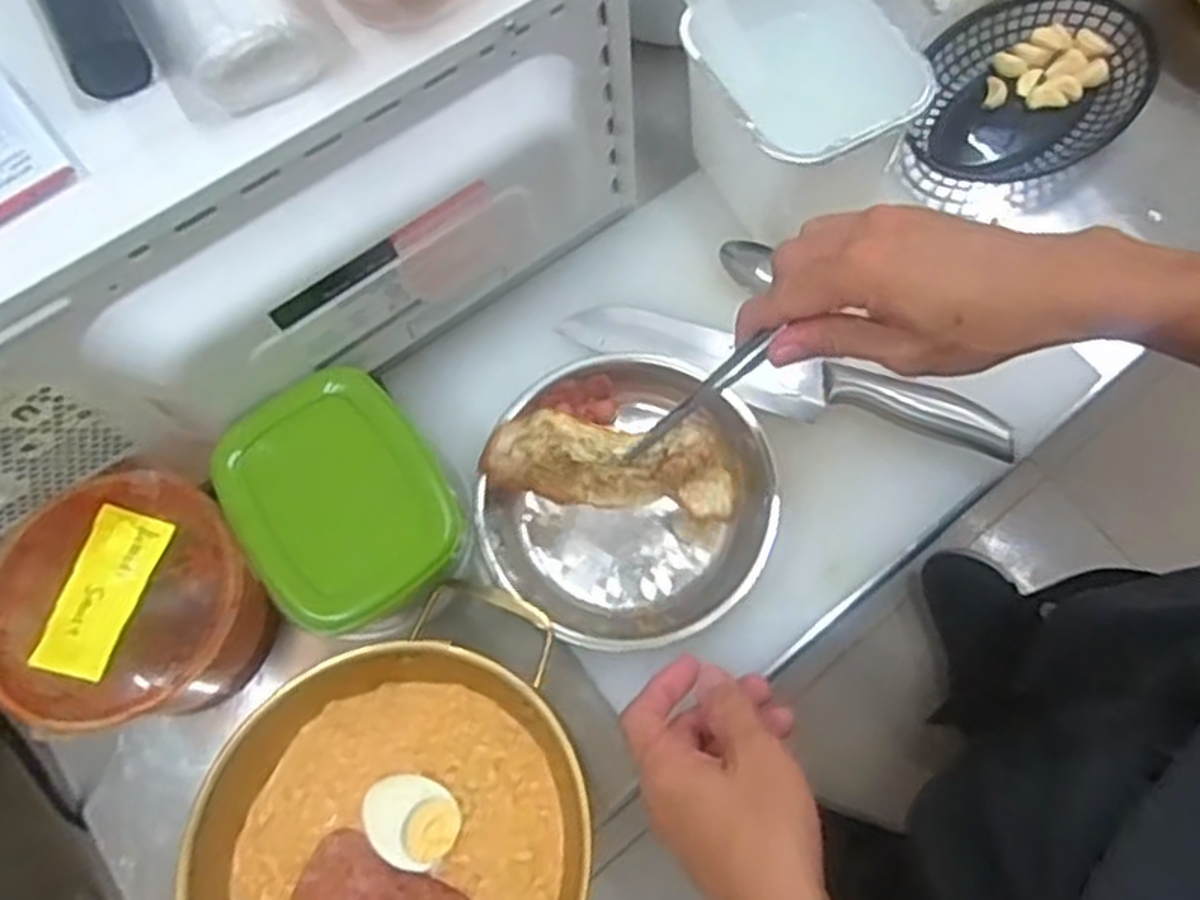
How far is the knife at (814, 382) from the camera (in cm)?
57.9
